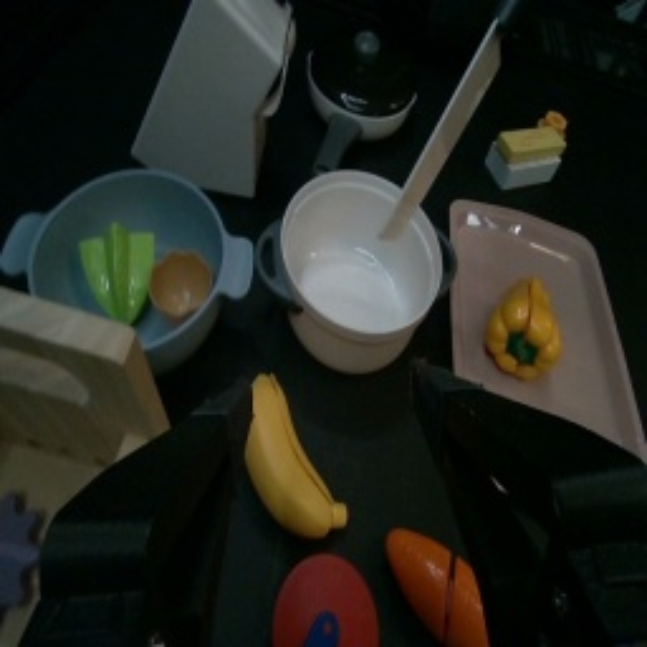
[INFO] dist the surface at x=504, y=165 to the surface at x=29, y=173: 48.3 cm
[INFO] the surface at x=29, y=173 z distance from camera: 36.4 cm
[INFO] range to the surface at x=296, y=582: 22.1 cm
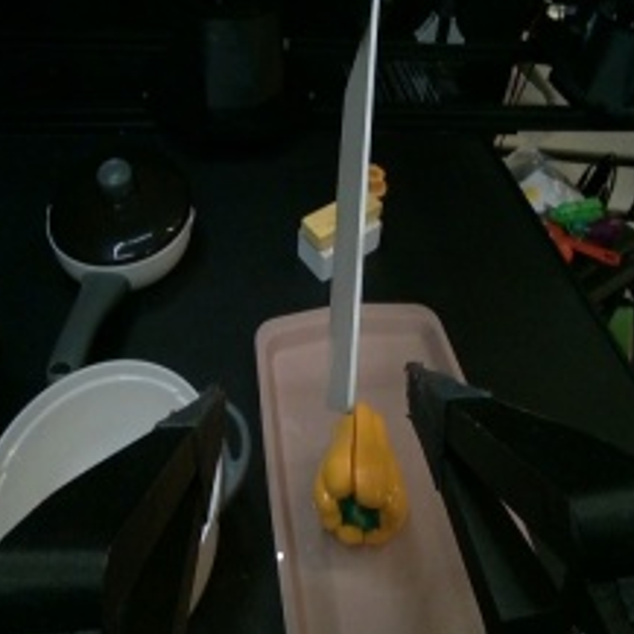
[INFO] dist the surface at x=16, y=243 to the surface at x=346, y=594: 38.1 cm
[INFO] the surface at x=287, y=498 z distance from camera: 29.4 cm
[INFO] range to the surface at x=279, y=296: 41.4 cm
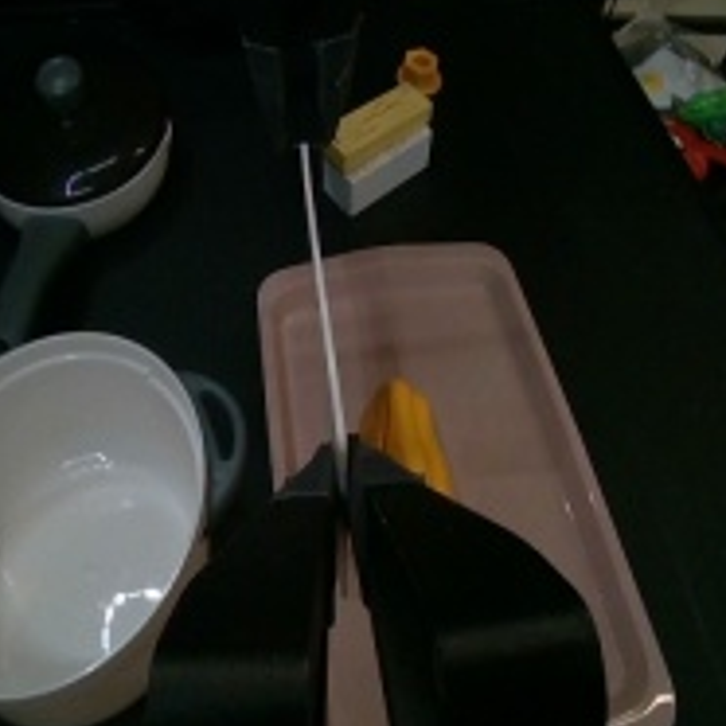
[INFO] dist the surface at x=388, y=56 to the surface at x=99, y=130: 25.5 cm
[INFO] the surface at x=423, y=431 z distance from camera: 27.3 cm
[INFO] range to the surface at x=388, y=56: 52.5 cm
